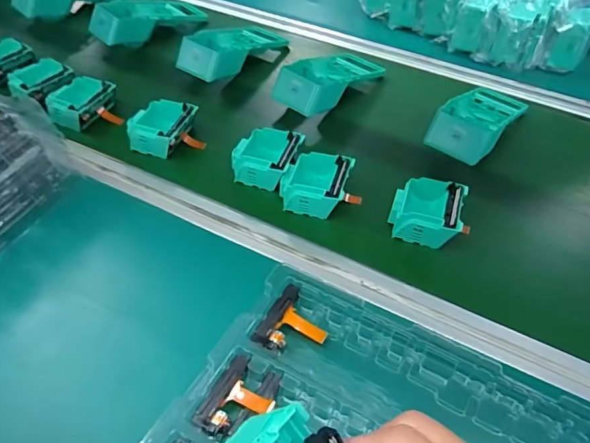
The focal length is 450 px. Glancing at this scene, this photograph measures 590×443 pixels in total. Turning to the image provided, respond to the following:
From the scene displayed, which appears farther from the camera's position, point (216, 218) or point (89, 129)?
point (89, 129)

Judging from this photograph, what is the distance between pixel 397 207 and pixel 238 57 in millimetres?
394

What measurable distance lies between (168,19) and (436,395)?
78.0 cm

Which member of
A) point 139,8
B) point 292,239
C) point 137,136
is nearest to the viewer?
point 292,239

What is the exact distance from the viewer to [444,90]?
2.388 feet

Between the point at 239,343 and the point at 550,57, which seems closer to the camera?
the point at 239,343

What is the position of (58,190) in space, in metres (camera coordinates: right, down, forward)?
(-0.280, -0.036, 0.579)

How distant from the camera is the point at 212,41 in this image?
0.790 meters

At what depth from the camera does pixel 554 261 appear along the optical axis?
0.937 m

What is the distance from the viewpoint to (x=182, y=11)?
89.3 cm

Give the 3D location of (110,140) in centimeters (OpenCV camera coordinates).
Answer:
(-26.1, -11.5, 68.9)

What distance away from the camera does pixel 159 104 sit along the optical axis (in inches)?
25.64

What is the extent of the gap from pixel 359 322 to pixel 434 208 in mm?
188

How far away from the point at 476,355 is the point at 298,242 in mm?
230

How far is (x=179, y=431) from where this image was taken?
37.0 centimetres

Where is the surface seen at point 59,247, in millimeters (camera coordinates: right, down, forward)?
(-271, 32, 559)

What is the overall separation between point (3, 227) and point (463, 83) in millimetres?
684

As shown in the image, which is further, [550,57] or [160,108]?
[550,57]

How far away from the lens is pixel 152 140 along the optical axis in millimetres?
620

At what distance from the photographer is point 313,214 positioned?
53.5 centimetres

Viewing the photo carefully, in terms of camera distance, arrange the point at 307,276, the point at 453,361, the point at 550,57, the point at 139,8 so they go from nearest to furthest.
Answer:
1. the point at 453,361
2. the point at 307,276
3. the point at 550,57
4. the point at 139,8

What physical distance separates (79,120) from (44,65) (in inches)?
5.75

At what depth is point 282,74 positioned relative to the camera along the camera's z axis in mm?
663
